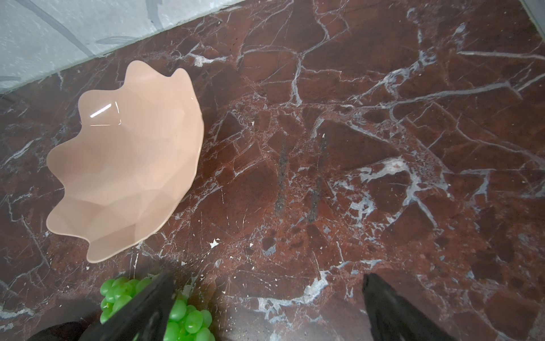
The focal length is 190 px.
Q1. Farther one, the spot at pixel <131, 19> or the spot at pixel <281, 107>? Tell me briefly.
A1. The spot at pixel <131, 19>, I'd say.

Q2. Could you check which is nearer to the camera, the spot at pixel <359, 293> or the spot at pixel <77, 160>? Answer in a sentence.
A2. The spot at pixel <359, 293> is closest.

Q3. Tell me how far into the scene the spot at pixel <256, 29> sits, measured from the camera. Tell me briefly.
A3. Around 13.1 in.

